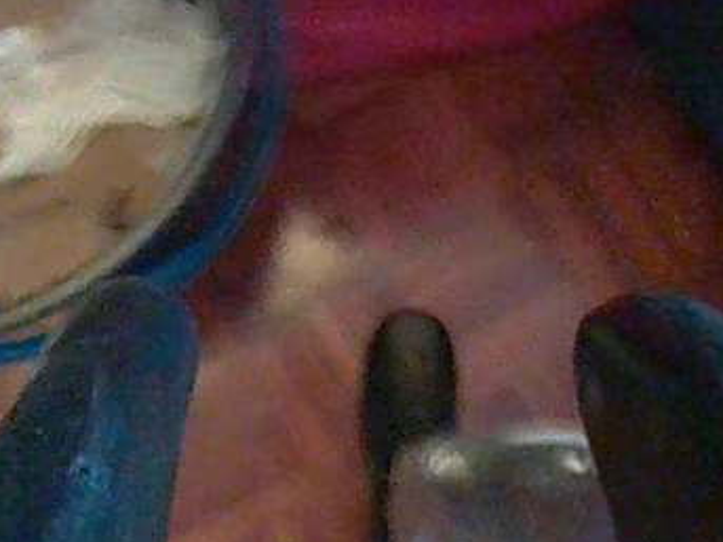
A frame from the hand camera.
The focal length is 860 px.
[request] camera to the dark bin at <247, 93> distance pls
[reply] It's roughly 0.394m from the lens.
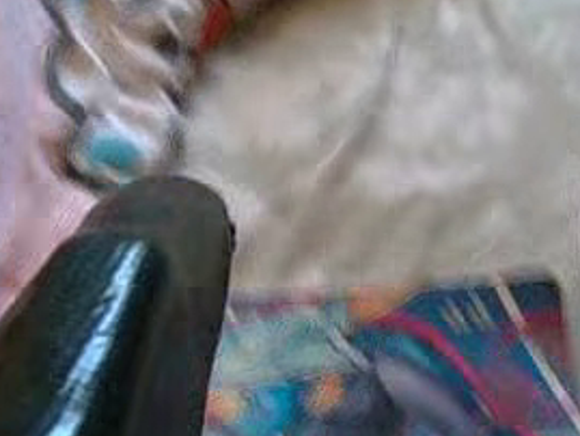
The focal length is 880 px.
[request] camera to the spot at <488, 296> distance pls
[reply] It's roughly 0.358m from the lens.
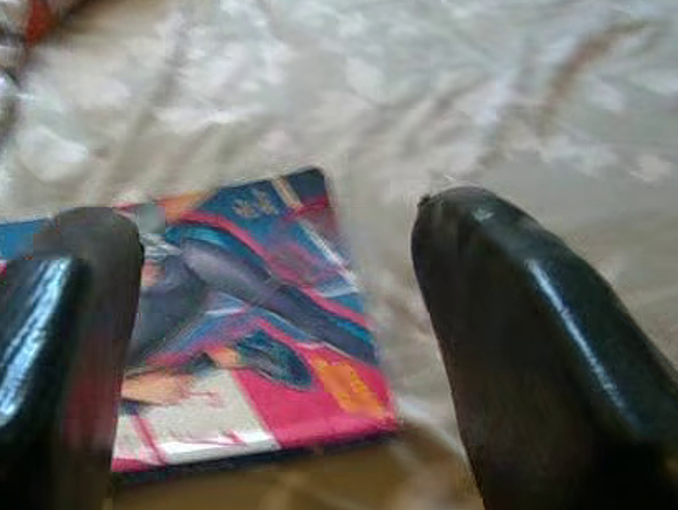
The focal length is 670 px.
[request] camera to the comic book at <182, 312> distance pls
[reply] It's roughly 0.304m from the lens.
